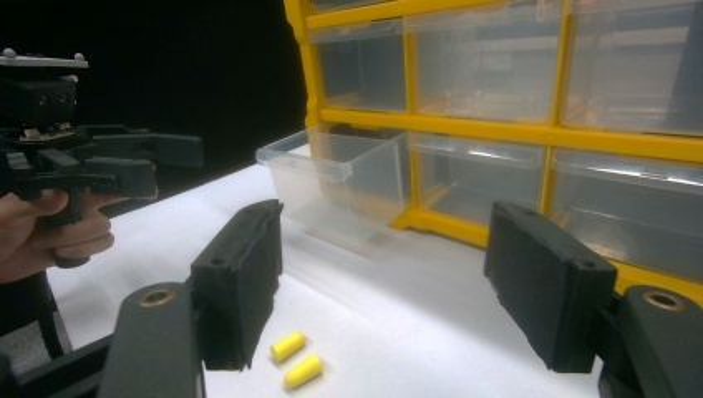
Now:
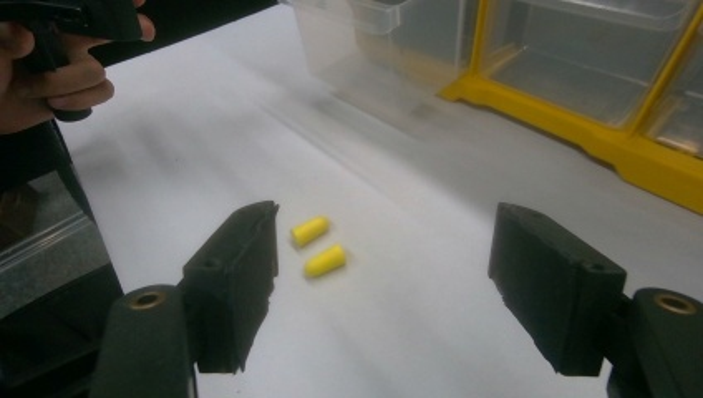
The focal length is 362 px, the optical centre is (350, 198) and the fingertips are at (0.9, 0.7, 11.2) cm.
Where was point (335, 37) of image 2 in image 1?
[303, 187]
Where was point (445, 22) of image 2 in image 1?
[386, 171]
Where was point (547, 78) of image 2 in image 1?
[472, 206]
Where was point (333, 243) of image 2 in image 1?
[310, 355]
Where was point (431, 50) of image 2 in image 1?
[379, 191]
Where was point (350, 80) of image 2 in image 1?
[317, 219]
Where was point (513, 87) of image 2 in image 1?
[448, 214]
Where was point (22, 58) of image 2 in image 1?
[48, 216]
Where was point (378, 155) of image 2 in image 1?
[345, 277]
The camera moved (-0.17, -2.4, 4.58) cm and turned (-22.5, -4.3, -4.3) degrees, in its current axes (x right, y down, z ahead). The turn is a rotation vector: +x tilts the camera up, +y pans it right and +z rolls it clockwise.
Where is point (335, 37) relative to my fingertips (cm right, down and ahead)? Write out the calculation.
In image 1: (303, 187)
Lens distortion: small
With the camera's turn undone = (303, 187) rotated by (22.5, 4.3, 4.3) degrees = (334, 33)
Parallax in y = 33 - 37 = -4 px, too small to triangulate
Estimated depth ≈ 26.3 cm
Right of the camera = (x - centre x) * depth / focal length = (335 - 350) * 26.3 / 362 = -1.1 cm
Down from the camera = (y - centre y) * depth / focal length = (37 - 198) * 26.3 / 362 = -11.7 cm
Offset = (right, down, depth) - fingertips = (-1.1, -11.7, 26.3) - (0.9, 0.7, 11.2) = (-2.0, -12.4, 15.1) cm
Between the fingers? no
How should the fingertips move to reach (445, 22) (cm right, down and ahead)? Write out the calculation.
In image 1: (386, 171)
Lens distortion: small
With the camera's turn undone = (386, 171) rotated by (22.5, 4.3, 4.3) degrees = (428, 19)
Parallax in x = 428 - 445 = -17 px
Pixels from centre = 428 - 350 = 78 px
Depth = (focal length * move right - pixels from centre * move ahead) / parallax = (362 * (-0.17) - 78 * 4.58) / (-17) = (-61.54 - 357.24) / (-17) = -418.78 / (-17) = 24.6 cm
Right of the camera = (x - centre x) * depth / focal length = (445 - 350) * 24.6 / 362 = 6.5 cm
Down from the camera = (y - centre y) * depth / focal length = (22 - 198) * 24.6 / 362 = -12.0 cm
Offset = (right, down, depth) - fingertips = (6.5, -12.0, 24.6) - (0.9, 0.7, 11.2) = (5.6, -12.7, 13.4) cm
Between the fingers? no
